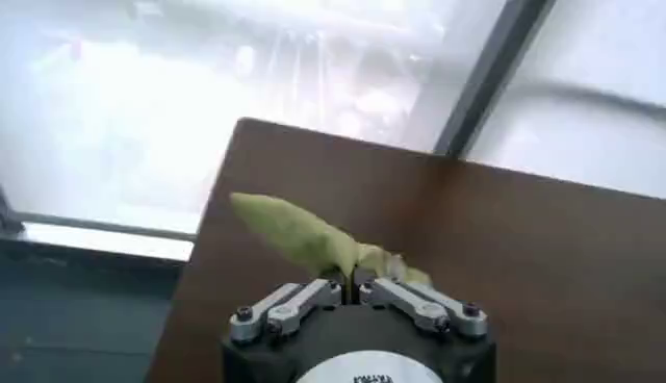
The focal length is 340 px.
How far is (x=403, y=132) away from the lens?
35.50 inches

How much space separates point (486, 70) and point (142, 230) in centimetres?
112.2

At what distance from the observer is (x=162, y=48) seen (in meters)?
0.759

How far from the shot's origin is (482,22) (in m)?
0.732

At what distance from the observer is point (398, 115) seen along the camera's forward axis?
2.851ft

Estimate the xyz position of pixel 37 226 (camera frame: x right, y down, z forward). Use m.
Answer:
(-0.934, 0.109, 1.087)

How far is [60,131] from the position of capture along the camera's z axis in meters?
0.888

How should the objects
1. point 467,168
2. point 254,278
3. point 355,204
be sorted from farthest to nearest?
1. point 467,168
2. point 355,204
3. point 254,278

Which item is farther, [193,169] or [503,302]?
[193,169]

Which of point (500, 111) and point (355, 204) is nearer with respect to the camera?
point (355, 204)

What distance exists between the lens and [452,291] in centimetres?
45.9

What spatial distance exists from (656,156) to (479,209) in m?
0.717

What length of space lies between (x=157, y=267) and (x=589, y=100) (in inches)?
53.90

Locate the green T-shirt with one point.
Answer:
(296, 231)

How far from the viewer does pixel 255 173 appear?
56.3 centimetres

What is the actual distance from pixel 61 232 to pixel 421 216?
1154mm

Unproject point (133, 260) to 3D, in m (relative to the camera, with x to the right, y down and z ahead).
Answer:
(-0.665, 0.232, 1.153)

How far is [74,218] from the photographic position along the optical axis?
1.091m
